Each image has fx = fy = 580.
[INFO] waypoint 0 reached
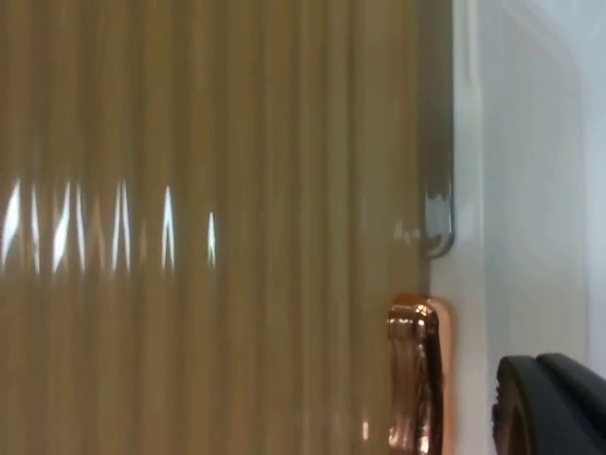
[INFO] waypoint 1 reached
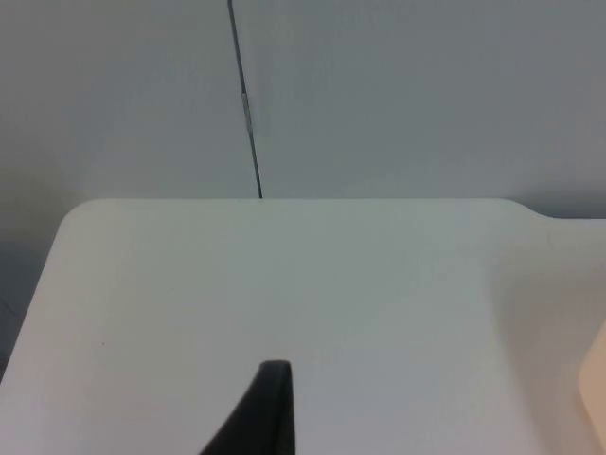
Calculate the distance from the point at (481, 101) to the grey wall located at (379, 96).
Approximately 9.6 cm.
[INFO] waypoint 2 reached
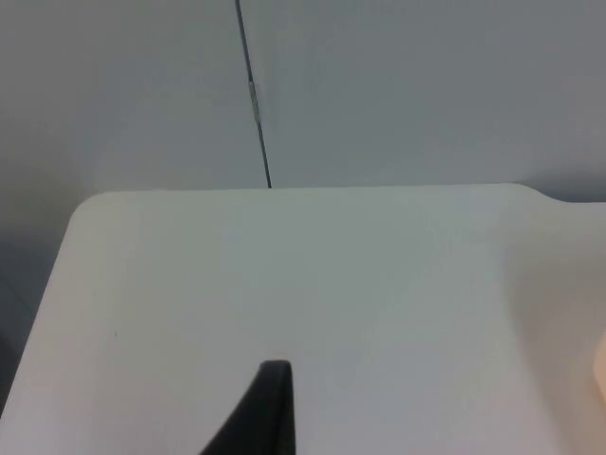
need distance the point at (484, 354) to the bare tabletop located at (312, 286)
Approximately 16.9 cm.
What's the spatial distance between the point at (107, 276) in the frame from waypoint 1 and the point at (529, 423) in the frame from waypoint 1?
Approximately 41.7 cm.
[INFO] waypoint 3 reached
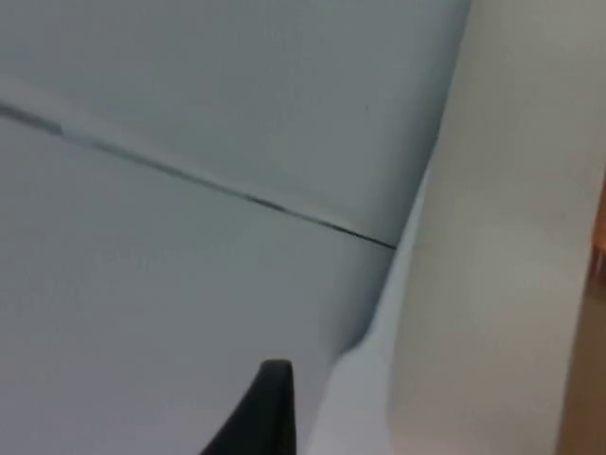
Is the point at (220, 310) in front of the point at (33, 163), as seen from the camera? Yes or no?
No.
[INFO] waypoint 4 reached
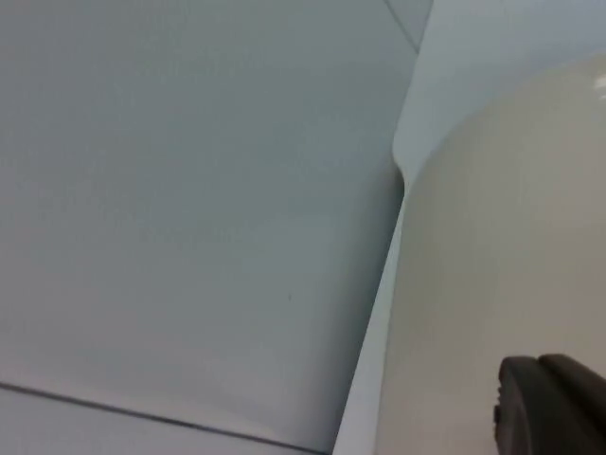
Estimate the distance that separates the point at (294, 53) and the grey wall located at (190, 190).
Approximately 14.5 cm.
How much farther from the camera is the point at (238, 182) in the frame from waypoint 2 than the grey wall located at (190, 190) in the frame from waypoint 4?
27.5 cm.
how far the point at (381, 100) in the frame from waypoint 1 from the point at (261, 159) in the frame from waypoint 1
Approximately 14.3 cm.
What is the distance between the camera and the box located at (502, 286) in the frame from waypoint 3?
Approximately 49.3 cm.
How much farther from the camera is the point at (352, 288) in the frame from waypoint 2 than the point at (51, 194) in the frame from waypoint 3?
21.6 cm.
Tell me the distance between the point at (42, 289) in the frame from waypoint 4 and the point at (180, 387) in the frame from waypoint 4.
Approximately 12.1 cm.
